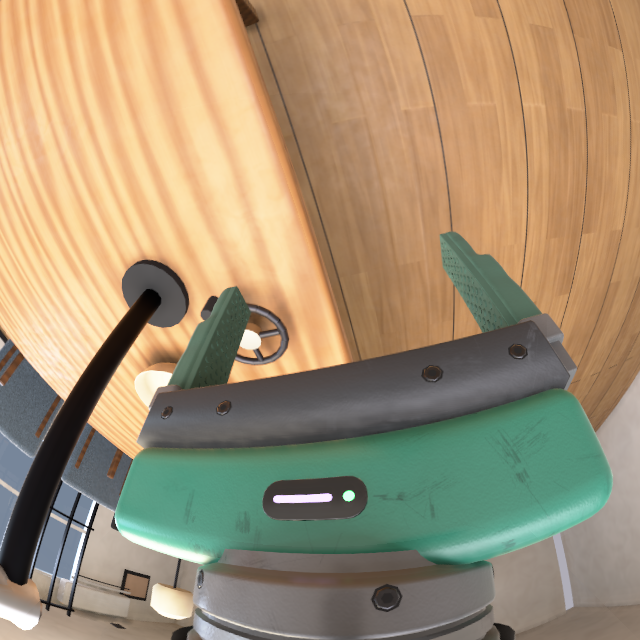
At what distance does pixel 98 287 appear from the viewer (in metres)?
0.412

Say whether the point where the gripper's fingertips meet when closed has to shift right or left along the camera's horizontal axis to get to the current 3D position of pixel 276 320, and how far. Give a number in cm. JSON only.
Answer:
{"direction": "left", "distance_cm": 7.0}

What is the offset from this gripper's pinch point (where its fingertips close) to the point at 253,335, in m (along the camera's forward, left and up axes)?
(0.262, 0.106, -0.047)

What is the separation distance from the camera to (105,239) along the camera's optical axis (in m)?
0.356

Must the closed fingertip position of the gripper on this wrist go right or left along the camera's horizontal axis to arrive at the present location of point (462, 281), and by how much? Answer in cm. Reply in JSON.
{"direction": "right", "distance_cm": 5.2}

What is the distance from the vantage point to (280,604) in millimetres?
24

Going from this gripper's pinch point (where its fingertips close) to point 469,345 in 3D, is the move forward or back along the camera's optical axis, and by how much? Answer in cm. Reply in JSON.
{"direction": "back", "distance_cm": 9.1}

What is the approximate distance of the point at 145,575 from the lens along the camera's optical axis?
10.083ft

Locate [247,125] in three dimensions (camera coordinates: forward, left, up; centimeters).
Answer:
(27.0, 8.2, 22.1)

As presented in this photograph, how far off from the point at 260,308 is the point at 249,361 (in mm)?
109

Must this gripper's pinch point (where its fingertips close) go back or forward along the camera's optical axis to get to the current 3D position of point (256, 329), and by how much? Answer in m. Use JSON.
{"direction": "forward", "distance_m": 0.265}

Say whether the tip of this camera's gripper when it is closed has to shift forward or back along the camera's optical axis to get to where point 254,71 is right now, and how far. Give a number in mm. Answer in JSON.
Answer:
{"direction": "forward", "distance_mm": 83}

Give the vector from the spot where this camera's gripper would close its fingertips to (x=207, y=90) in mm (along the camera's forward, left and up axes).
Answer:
(89, 138, 238)

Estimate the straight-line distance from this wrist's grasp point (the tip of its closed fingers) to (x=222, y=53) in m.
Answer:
0.304

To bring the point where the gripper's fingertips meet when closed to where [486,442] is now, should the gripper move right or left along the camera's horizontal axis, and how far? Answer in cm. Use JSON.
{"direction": "right", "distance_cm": 1.9}

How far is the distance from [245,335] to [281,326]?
57 millimetres

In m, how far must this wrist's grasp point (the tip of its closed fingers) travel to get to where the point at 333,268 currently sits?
1.090

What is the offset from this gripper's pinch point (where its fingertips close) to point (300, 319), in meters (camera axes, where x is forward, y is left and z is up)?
(0.292, 0.040, -0.023)

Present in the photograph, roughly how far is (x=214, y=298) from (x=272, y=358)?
0.490ft

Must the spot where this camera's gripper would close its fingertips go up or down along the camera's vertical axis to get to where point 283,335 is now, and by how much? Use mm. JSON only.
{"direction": "down", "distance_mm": 46}
